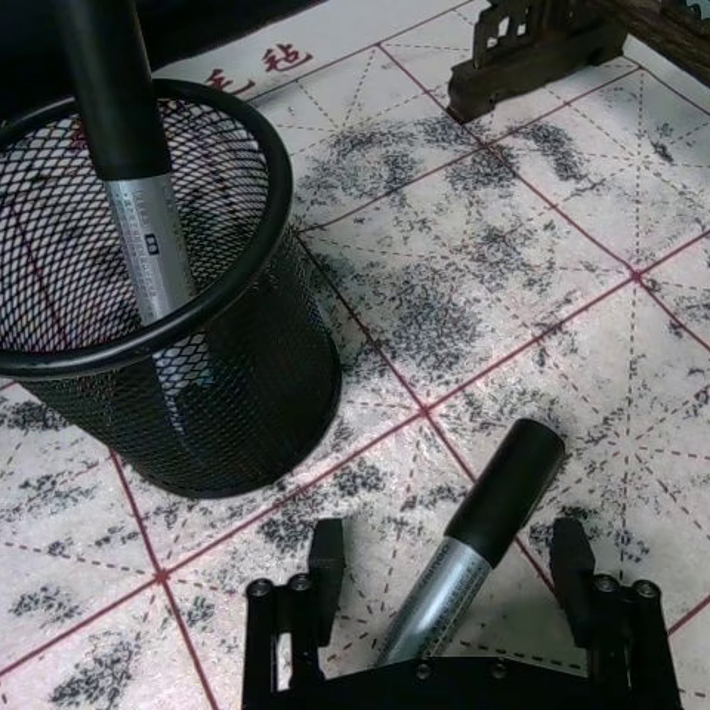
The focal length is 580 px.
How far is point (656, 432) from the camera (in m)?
0.199
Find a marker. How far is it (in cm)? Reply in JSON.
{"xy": [499, 506], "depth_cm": 17.4}
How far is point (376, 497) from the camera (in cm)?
19.3
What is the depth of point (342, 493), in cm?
19.5
